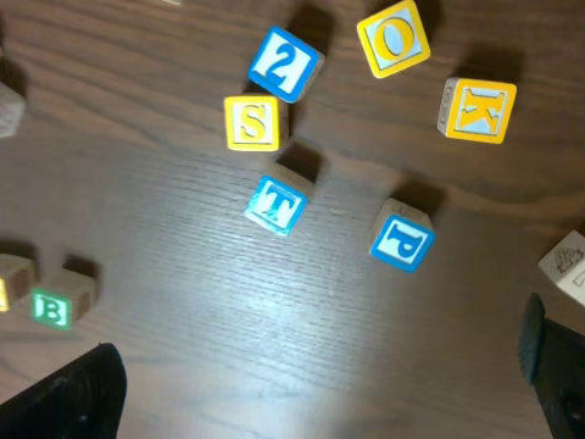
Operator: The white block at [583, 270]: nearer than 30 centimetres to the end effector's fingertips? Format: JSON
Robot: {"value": true}
